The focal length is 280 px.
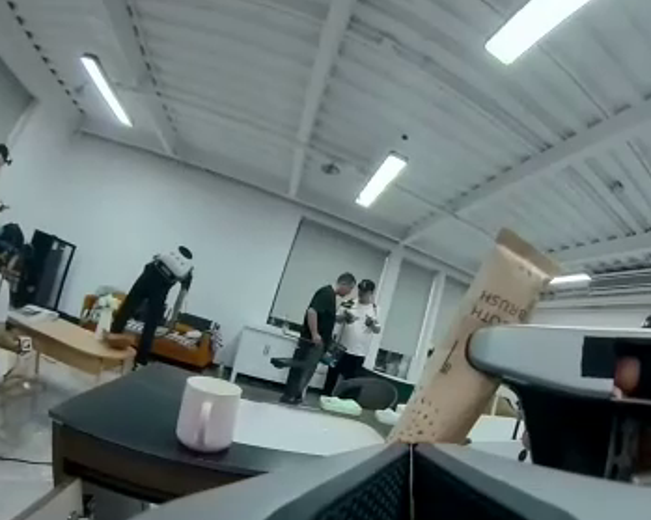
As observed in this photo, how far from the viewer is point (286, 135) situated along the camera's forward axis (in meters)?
3.190

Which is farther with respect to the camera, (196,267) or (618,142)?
(196,267)

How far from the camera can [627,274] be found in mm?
2413

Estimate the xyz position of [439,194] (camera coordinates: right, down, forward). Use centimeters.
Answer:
(131.7, -81.9, 318.7)

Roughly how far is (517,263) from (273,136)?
3528 millimetres

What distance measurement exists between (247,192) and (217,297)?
1.586 metres

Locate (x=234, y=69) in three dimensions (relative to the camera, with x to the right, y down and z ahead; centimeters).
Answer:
(-88.8, -171.5, 244.1)

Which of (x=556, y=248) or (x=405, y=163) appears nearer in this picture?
(x=405, y=163)

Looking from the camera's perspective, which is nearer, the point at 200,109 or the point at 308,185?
the point at 200,109

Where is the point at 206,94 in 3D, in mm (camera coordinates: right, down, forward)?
(-1304, -1738, 2871)

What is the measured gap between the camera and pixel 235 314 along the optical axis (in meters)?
4.050

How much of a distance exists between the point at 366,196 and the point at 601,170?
2.414 m

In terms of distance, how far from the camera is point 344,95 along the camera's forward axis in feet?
7.738

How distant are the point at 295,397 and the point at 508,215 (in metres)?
3.279

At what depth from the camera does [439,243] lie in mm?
4216

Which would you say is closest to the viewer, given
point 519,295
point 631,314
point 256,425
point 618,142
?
point 519,295

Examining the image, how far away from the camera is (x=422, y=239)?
4306mm

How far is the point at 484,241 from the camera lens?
11.796 ft

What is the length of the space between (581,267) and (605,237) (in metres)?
0.829

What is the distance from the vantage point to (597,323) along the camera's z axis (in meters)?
2.909

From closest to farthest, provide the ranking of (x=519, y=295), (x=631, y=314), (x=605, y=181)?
(x=519, y=295), (x=605, y=181), (x=631, y=314)

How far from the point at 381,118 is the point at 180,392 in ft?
8.397

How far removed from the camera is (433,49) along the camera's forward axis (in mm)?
1627
